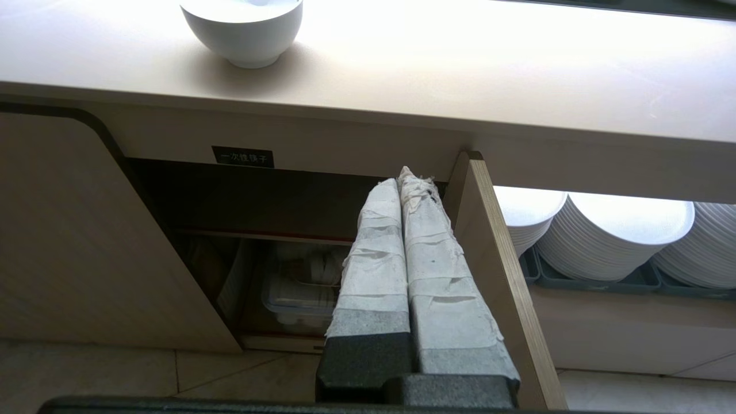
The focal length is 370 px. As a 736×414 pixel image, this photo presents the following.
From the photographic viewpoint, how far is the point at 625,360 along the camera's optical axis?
1.032m

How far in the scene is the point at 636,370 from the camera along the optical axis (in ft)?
3.623

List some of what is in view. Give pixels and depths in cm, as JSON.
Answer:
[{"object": "cabinet", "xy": [75, 230], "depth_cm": 53.4}]

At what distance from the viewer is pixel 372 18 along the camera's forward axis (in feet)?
1.434

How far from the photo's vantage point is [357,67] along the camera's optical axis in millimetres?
377

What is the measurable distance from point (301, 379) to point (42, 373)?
70.9 centimetres

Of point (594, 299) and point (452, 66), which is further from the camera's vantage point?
point (594, 299)

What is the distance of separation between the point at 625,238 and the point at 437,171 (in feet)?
1.598

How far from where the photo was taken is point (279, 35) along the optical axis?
13.23 inches

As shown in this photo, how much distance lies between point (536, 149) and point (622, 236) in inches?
17.05

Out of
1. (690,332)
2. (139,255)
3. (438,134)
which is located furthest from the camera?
(690,332)

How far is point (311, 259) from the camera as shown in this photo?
2.972 ft

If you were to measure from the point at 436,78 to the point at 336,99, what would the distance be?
0.360 ft

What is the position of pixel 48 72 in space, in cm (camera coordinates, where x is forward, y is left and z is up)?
(33.3, 29.2, 12.5)

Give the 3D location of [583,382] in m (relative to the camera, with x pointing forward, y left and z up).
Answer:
(1.137, -0.663, -0.533)

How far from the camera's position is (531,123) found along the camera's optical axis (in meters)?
0.352

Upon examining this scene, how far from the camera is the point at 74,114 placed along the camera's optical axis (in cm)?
36.2

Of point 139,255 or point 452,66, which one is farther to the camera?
point 139,255
